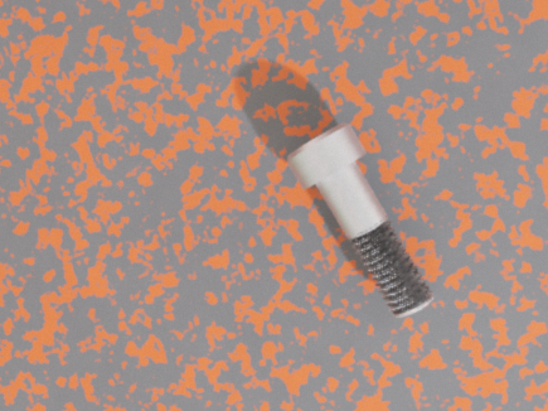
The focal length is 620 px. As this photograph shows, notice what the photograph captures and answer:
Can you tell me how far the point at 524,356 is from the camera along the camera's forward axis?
22.5cm

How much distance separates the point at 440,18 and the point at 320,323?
0.381 feet

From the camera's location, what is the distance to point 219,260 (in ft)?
0.775

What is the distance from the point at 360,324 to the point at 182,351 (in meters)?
0.071

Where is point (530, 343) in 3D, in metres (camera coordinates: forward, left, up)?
(0.224, -0.090, -0.049)

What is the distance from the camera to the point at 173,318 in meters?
0.241

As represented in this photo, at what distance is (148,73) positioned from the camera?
0.233 m

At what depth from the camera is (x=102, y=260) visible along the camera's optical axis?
243mm

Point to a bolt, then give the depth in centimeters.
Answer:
[360,216], 20.7 centimeters

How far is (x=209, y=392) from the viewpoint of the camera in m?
0.242

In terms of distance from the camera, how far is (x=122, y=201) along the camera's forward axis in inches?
9.42

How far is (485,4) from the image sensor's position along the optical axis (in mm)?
215

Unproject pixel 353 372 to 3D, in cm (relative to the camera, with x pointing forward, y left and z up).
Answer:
(23.4, -3.0, -6.3)
